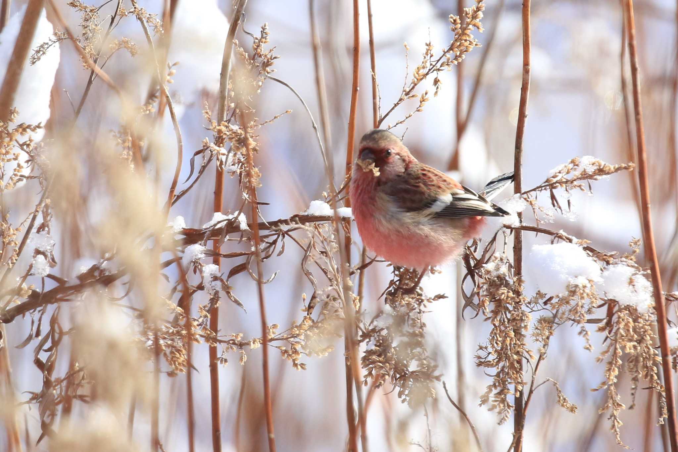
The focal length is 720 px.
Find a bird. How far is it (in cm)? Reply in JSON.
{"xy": [414, 205], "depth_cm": 38.6}
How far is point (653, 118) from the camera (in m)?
0.449
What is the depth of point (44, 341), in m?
0.292
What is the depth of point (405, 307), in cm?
31.7
